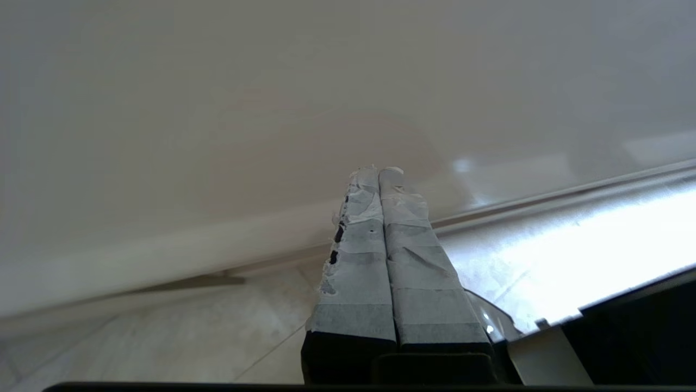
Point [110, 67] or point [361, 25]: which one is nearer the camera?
point [110, 67]
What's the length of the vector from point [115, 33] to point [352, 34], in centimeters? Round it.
14
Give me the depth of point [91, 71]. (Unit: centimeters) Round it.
20
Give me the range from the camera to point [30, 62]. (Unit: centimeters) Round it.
19
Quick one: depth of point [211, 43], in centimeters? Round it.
21
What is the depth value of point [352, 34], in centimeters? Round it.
23
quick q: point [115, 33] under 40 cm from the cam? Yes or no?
Yes
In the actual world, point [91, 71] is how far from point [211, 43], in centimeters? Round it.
7
